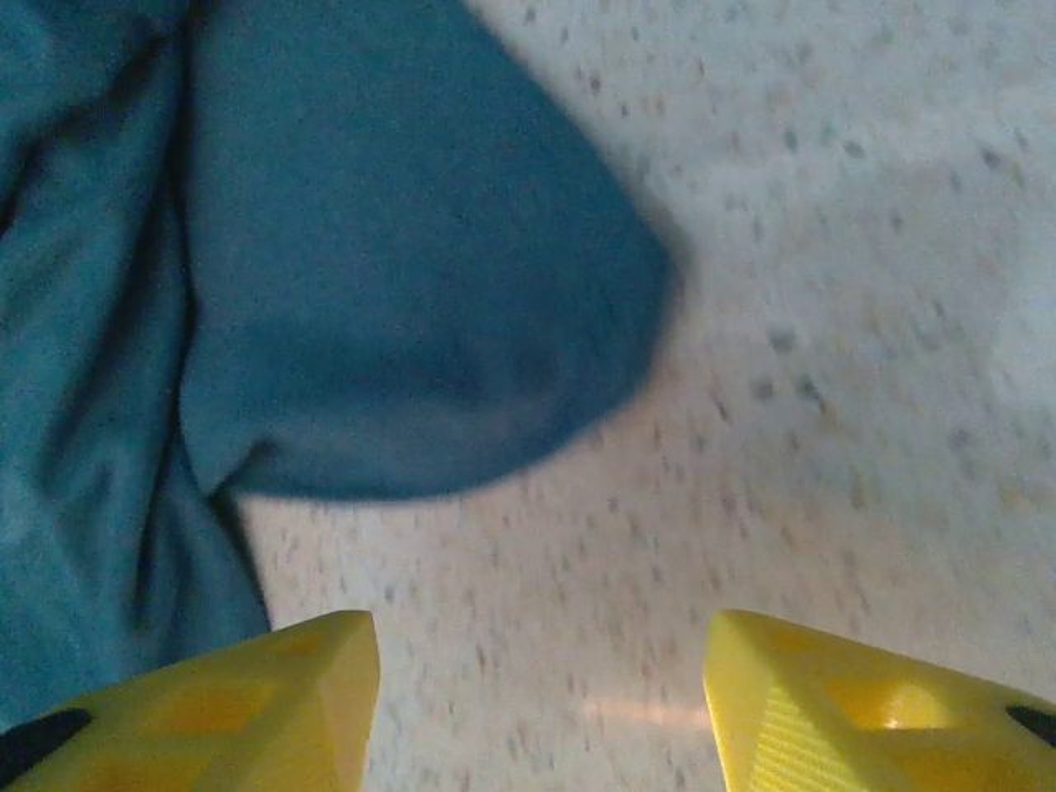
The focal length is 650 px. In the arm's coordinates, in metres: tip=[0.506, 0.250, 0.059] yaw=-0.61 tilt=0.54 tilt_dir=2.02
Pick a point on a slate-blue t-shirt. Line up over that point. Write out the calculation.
Slate-blue t-shirt: pixel (413, 299)
Going straight down, the gripper lands at: (627, 545)
Offset right in the picture ≈ -0.045 m
Offset up in the picture ≈ 0.047 m
Picture right, in the arm's axes = (cos(yaw), sin(yaw)) = (cos(-0.61), sin(-0.61)) = (0.820, -0.573)
Picture up, in the arm's axes = (-sin(yaw), cos(yaw)) = (0.573, 0.820)
Move = offset right × picture right + offset up × picture up = -0.045 × (0.820, -0.573) + 0.047 × (0.573, 0.820) = (-0.010, 0.064) m
New position = tip + move = (0.506, 0.250) + (-0.010, 0.064) = (0.496, 0.314) m
Distance to move = √((-0.010)² + 0.064²) = 0.065 m
Lined up before the move (within 0.02 m)? 0.065 ≥ 0.02, so no
